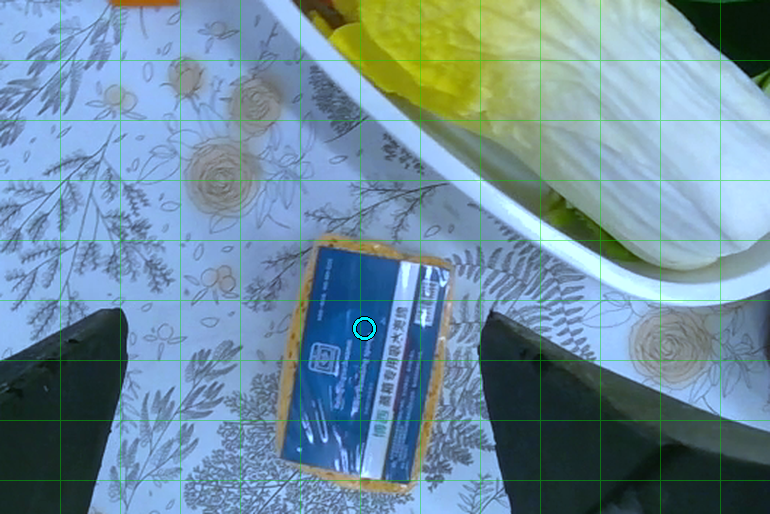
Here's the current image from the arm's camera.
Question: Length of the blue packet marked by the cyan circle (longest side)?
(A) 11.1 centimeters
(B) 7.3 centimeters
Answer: (A)

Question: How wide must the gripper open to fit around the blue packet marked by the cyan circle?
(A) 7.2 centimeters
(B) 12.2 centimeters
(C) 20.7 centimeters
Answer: (A)

